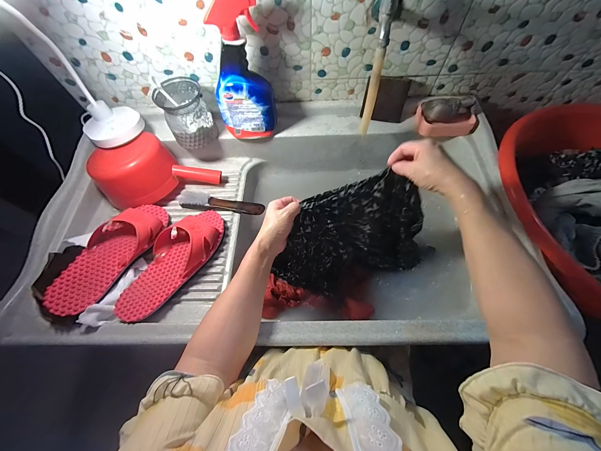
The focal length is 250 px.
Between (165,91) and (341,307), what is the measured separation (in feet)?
2.051

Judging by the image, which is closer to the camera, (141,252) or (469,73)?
(141,252)

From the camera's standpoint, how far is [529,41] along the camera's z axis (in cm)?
53.6

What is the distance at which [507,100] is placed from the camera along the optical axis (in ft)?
2.166

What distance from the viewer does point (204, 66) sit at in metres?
0.578

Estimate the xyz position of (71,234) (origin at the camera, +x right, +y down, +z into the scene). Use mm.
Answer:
(-501, 19, 558)

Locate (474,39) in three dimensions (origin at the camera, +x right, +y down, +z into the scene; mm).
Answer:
(364, -390, 533)

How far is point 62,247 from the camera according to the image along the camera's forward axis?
51.9cm

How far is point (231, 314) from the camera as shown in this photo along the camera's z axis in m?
0.388

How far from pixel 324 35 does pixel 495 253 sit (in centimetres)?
51.3

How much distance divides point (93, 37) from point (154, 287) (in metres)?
0.522

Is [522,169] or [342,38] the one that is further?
[522,169]

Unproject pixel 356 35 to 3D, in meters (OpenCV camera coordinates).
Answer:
(0.115, -0.392, 0.524)

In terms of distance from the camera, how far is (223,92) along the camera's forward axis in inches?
21.46

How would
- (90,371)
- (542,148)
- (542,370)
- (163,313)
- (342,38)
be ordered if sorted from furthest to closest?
1. (90,371)
2. (542,148)
3. (342,38)
4. (163,313)
5. (542,370)

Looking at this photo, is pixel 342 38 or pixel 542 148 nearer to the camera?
pixel 342 38

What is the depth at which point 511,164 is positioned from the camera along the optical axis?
1.759 feet

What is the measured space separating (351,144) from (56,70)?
2.308ft

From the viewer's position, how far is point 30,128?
0.468 m

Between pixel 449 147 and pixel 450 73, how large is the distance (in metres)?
0.170

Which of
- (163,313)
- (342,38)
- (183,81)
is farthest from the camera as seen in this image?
(183,81)

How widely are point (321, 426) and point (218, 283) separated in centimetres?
33.4

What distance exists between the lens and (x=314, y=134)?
64.6cm
